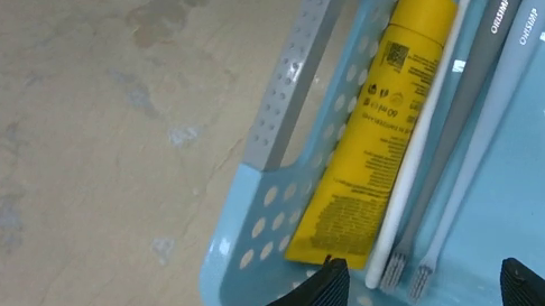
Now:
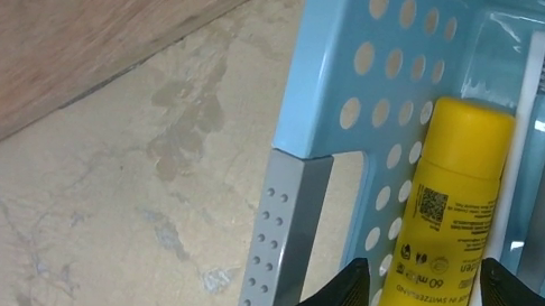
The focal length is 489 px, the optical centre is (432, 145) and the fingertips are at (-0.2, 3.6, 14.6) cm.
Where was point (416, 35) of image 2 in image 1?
out of view
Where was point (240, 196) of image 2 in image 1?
[218, 63]
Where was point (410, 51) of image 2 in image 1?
out of view
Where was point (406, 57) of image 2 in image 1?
out of view
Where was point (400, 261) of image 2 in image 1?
[367, 96]
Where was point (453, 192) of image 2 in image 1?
[413, 46]
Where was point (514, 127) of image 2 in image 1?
[456, 13]
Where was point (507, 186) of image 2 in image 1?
[447, 53]
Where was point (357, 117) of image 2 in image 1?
out of view
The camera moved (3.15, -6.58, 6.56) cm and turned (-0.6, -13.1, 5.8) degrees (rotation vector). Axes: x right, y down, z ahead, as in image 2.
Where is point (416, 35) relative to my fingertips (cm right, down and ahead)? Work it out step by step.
Match in image 1: out of view, so can't triangulate
Depth by eye ≈ 14.3 cm
Right of the camera = (x - centre x) * depth / focal length = (416 - 432) * 14.3 / 489 = -0.5 cm
Down from the camera = (y - centre y) * depth / focal length = (35 - 145) * 14.3 / 489 = -3.2 cm
Offset = (right, down, depth) - fingertips = (-0.5, -3.2, 14.3) - (-0.2, 3.6, 14.6) = (-0.3, -6.8, -0.3) cm
Would closing now pinch that exact spot? no
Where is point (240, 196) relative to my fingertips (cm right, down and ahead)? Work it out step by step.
Match in image 1: (218, 63)
Lens distortion: small
Without the rotation = (218, 63) rotated by (0.6, 13.1, -5.8) degrees = (334, 79)
Shift in y = 79 - 196 = -117 px
Pixels from centre = 79 - 145 = -66 px
Depth = (focal length * move down - pixels from centre * move ahead) / shift = (489 * (-6.58) - (-66) * 6.56) / (-117) = (-3217.62 - (-432.96)) / (-117) = -2784.66 / (-117) = 23.8 cm
Right of the camera = (x - centre x) * depth / focal length = (240 - 432) * 23.8 / 489 = -9.3 cm
Down from the camera = (y - centre y) * depth / focal length = (196 - 145) * 23.8 / 489 = 2.5 cm
Offset = (right, down, depth) - fingertips = (-9.3, 2.5, 23.8) - (-0.2, 3.6, 14.6) = (-9.1, -1.1, 9.2) cm
Would closing now pinch that exact spot? no
